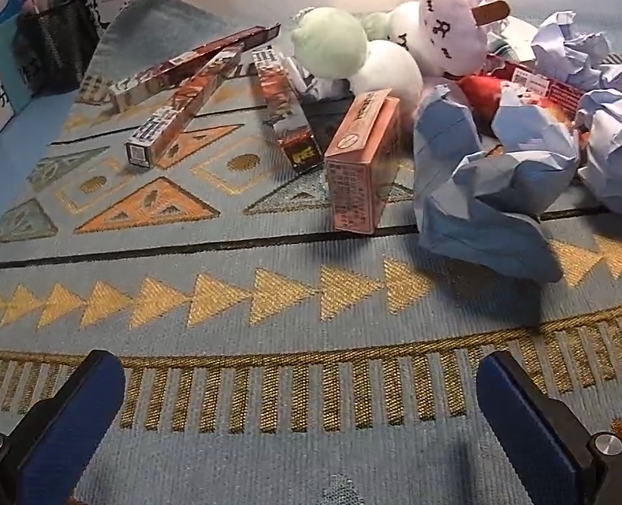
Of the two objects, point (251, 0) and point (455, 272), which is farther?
point (251, 0)

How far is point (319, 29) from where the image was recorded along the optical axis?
179 mm

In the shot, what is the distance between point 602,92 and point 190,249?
212mm

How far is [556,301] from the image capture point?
14.5 cm

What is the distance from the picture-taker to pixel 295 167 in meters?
0.207

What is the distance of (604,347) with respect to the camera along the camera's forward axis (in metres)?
0.128

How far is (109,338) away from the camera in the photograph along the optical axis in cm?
15.5

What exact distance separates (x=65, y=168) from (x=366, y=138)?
8.34 inches

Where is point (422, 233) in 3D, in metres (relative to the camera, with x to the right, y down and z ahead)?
(0.043, -0.007, 0.160)

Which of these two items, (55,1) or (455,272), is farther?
(55,1)

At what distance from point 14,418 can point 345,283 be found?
148mm

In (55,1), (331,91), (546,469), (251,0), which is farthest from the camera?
(251,0)

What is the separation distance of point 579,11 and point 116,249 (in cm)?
52.3

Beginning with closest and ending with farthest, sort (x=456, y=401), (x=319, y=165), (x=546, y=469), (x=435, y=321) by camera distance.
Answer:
(x=546, y=469) < (x=456, y=401) < (x=435, y=321) < (x=319, y=165)

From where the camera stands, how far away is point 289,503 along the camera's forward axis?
0.110 m

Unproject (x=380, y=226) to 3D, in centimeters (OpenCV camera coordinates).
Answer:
(3.1, -1.1, 18.3)

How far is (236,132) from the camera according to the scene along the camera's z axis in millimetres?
248

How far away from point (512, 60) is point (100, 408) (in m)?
0.297

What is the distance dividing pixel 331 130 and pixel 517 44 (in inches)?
7.11

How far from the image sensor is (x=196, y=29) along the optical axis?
13.52 inches

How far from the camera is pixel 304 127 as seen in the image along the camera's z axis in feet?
0.681

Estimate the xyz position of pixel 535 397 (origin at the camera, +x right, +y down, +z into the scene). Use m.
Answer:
(0.051, 0.034, 0.083)

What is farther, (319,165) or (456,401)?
(319,165)
